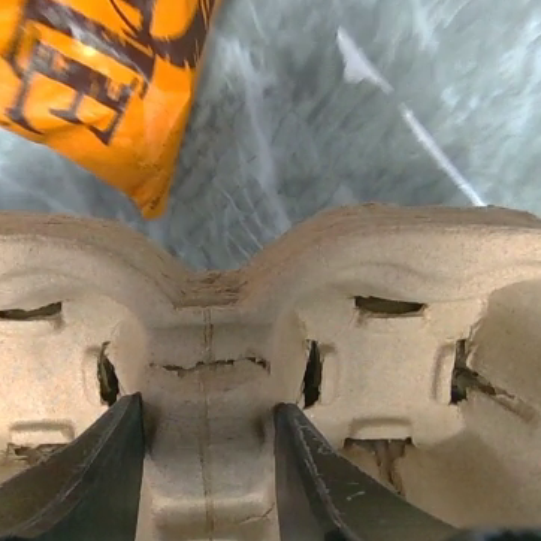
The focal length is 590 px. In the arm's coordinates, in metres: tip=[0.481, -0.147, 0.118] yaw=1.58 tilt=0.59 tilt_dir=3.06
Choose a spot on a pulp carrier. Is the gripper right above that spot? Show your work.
Pulp carrier: at (208, 317)
Going straight down, the gripper lands at: (213, 414)
Offset right in the image ≈ -0.001 m
Offset up in the image ≈ 0.027 m
Image right, in the arm's axes = (cos(yaw), sin(yaw)) = (cos(1.58), sin(1.58)) = (-0.009, 1.000)
Image up, in the arm's axes = (-sin(yaw), cos(yaw)) = (-1.000, -0.009)
Move = offset right × image right + offset up × image up = -0.001 × (-0.009, 1.000) + 0.027 × (-1.000, -0.009) = (-0.027, -0.001) m
Target = tip + move = (0.481, -0.147) + (-0.027, -0.001) = (0.454, -0.148) m
Distance to move = √((-0.027)² + (-0.001)²) = 0.027 m
Lined up (within 0.02 m)? 0.027 ≥ 0.02, so no
